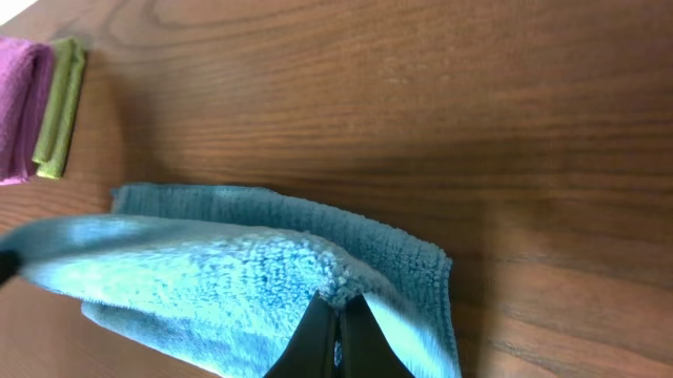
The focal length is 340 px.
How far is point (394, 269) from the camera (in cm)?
16.2
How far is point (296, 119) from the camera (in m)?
0.212
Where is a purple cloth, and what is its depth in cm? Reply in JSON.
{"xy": [26, 57], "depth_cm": 33.6}
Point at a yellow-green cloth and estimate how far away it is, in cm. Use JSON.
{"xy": [49, 156], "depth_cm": 36.1}
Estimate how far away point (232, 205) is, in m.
0.223
